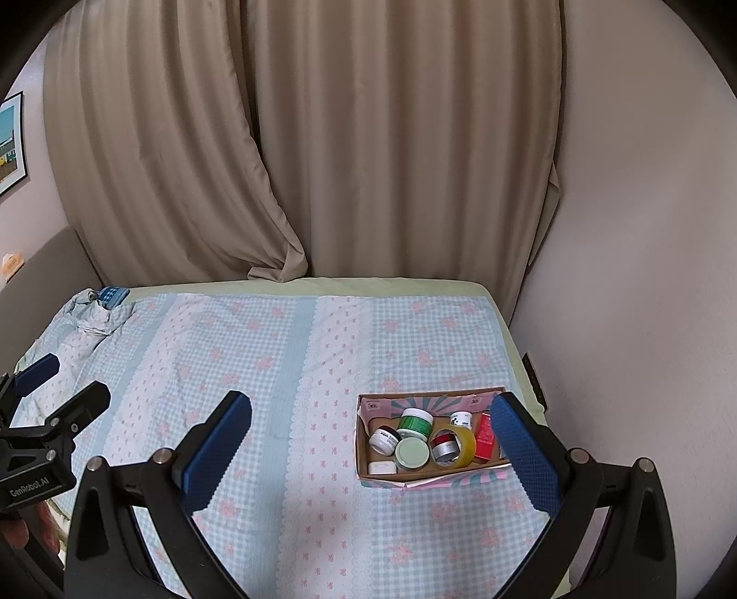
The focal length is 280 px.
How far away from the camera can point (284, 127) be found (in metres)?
0.624

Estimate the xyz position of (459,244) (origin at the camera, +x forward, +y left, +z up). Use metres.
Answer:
(0.947, -0.322, 0.236)

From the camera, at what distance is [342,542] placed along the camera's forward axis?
1.287ft

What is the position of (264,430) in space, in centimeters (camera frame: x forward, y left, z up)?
(57.2, 23.9, -27.3)

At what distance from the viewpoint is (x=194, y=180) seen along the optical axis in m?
0.672

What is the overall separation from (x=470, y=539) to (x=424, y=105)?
97.4 centimetres

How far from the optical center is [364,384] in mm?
670

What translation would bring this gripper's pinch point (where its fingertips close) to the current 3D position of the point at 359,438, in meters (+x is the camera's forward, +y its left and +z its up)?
(0.355, 0.018, -0.198)

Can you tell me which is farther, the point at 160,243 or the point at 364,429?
the point at 160,243

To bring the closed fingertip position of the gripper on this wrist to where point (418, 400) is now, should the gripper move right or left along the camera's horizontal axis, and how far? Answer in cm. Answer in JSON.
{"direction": "right", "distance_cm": 9.9}

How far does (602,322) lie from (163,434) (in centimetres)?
116.5

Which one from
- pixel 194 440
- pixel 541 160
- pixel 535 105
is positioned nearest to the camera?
pixel 194 440

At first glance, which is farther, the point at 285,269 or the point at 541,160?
the point at 285,269

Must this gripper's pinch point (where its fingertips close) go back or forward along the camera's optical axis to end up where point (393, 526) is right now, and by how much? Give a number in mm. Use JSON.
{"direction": "forward", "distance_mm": 285}

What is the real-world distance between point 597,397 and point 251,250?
116.3 centimetres

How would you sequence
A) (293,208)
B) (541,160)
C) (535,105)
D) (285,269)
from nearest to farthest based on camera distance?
1. (535,105)
2. (541,160)
3. (293,208)
4. (285,269)

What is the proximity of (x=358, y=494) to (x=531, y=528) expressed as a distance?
1.217 ft

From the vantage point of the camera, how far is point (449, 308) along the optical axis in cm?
84.6

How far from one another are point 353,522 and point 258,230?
84.0cm

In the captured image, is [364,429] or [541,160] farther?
[541,160]

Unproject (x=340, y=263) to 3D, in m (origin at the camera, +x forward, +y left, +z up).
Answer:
(0.992, 0.104, 0.171)

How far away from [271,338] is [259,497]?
0.444 m

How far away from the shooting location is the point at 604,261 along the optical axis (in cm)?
52.4

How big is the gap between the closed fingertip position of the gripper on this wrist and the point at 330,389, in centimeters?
56.0

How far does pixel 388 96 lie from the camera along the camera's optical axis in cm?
54.0

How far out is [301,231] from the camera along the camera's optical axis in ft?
2.936

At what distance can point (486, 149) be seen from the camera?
2.109 feet
